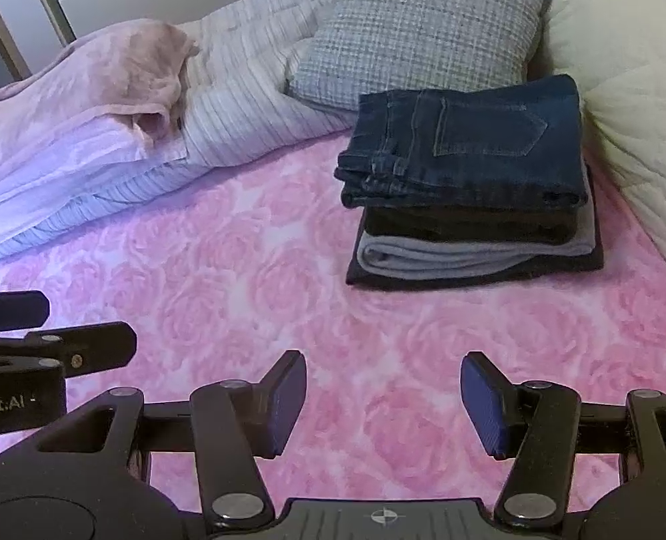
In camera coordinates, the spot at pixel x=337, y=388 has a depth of 21in.
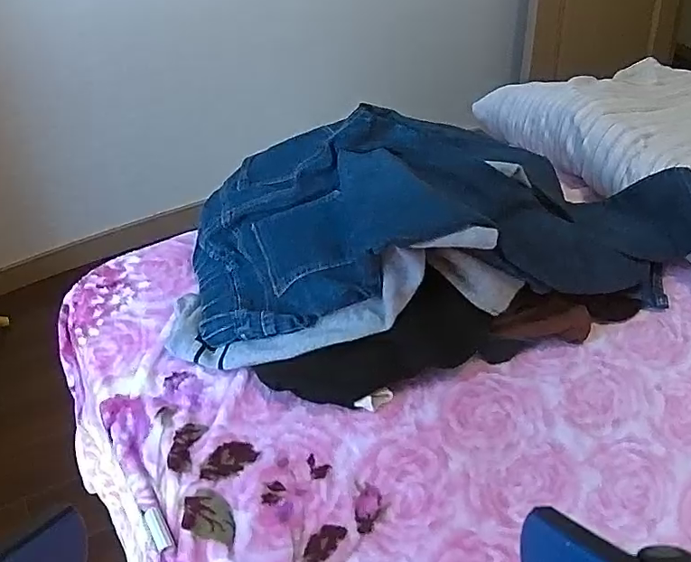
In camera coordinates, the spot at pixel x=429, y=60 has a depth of 76in.
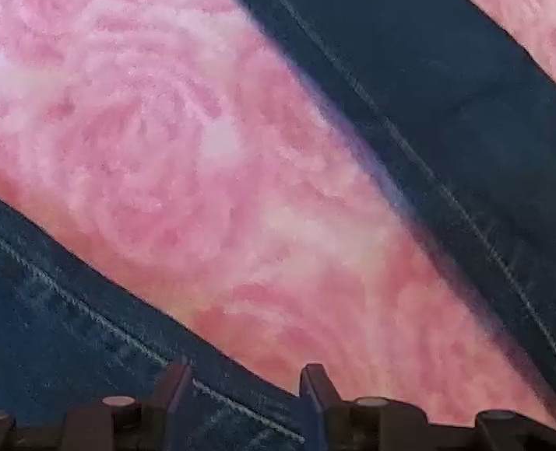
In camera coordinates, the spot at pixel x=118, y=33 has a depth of 12in.
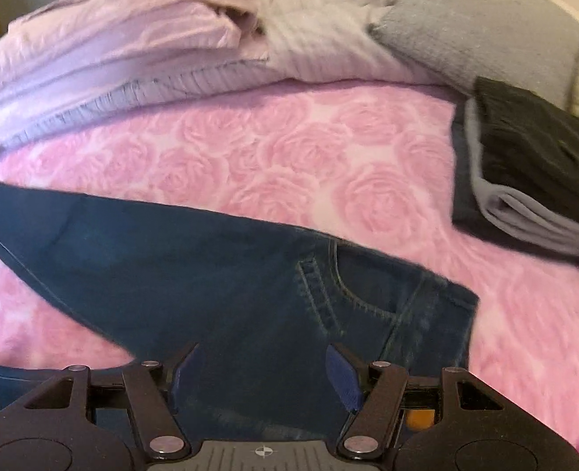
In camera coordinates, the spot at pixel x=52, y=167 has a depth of 22in.
